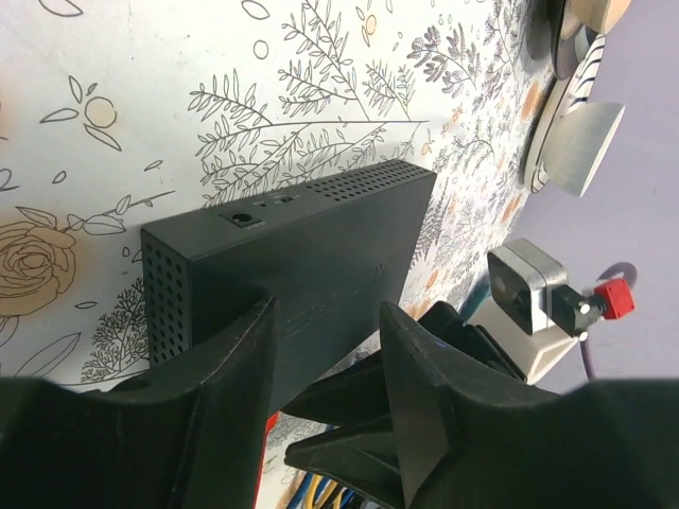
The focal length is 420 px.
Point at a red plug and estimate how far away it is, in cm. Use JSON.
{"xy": [616, 294], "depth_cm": 21.2}
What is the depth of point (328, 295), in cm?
18.6
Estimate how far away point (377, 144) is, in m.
0.215
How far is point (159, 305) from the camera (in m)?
0.131
